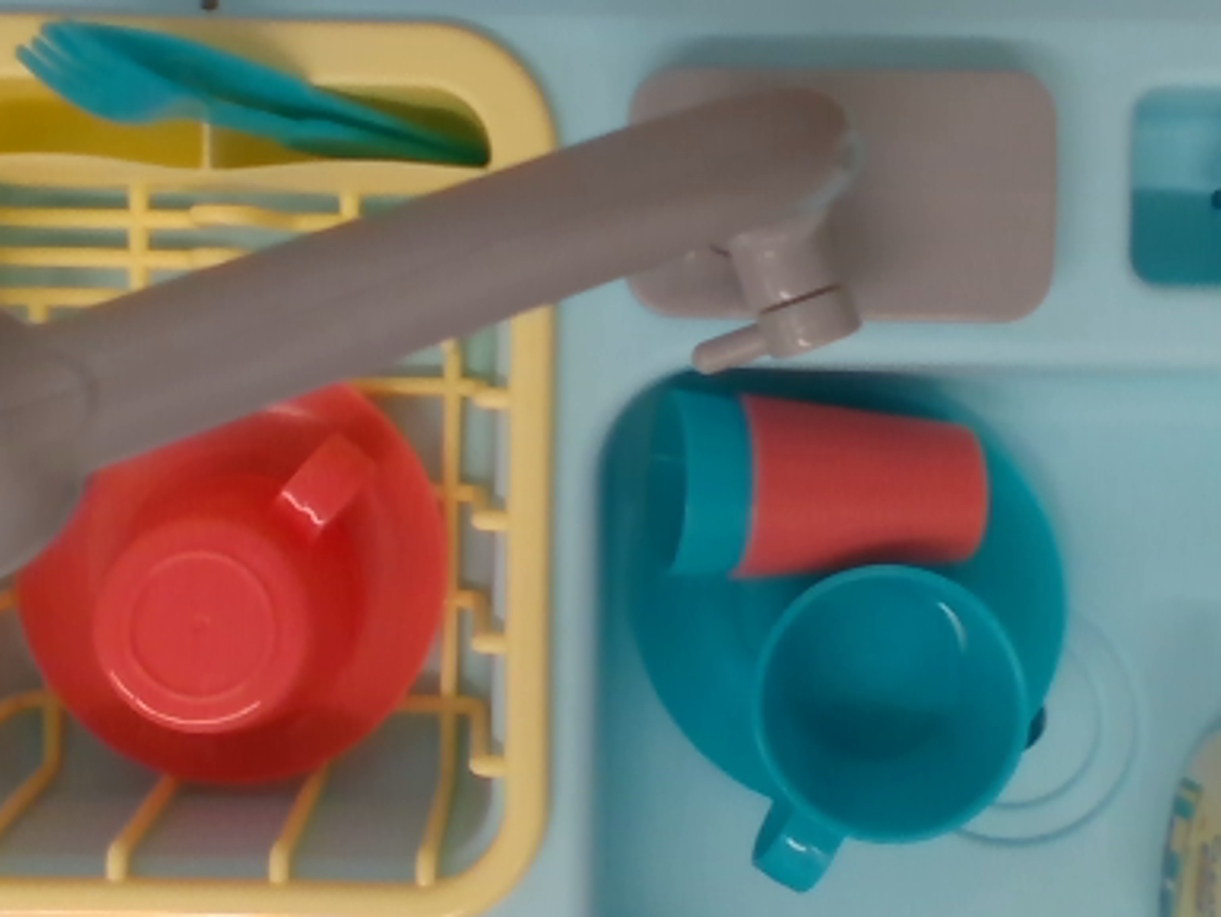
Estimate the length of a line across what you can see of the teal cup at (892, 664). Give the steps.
Actual size: about 6.0 cm
Edges: (892, 569), (892, 842)
Size in pixels = 842 - 569 = 273 px
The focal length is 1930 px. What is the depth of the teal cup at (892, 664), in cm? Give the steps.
Distance from the camera = focal length * actual size / size in pixels = 1930 * 6.0 / 273 = 42.4 cm
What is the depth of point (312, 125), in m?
0.394
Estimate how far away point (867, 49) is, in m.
0.387
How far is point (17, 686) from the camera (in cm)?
44.2
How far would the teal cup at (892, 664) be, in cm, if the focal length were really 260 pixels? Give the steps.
Distance from the camera = focal length * actual size / size in pixels = 260 * 6.0 / 273 = 5.7 cm
